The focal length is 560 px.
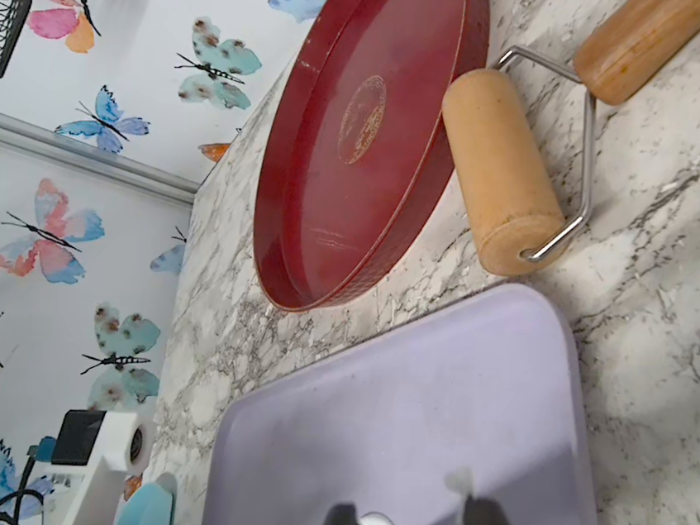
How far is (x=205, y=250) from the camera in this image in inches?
30.32

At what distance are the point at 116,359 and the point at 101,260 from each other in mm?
143

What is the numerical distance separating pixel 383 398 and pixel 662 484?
16.9 cm

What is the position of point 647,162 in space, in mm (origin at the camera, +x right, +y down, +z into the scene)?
(120, -38, 211)

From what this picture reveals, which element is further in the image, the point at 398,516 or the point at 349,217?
the point at 349,217

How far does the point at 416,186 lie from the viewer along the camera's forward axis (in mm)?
310

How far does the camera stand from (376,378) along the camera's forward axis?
33.4 cm

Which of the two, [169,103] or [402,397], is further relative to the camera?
[169,103]

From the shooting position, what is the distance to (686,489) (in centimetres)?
17.1

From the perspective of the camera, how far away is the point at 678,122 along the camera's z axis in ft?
0.662

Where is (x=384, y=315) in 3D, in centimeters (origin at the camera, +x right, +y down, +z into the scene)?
(2.4, 3.0, 35.0)

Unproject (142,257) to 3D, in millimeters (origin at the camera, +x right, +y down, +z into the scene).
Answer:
(-321, -10, 909)

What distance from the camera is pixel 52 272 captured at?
0.839 metres

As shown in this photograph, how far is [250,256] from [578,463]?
454mm

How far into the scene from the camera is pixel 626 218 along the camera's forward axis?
213 millimetres

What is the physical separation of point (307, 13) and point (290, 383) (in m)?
0.428

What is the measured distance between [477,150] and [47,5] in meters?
0.646

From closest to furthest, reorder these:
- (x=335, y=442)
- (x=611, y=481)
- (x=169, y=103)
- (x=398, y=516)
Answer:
(x=611, y=481) → (x=398, y=516) → (x=335, y=442) → (x=169, y=103)

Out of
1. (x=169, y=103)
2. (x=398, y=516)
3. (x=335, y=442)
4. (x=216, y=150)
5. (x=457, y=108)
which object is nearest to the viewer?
(x=457, y=108)

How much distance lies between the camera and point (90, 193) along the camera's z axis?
0.899 metres

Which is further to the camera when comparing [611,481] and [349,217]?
[349,217]

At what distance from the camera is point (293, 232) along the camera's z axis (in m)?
0.504

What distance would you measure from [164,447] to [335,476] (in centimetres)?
40.9
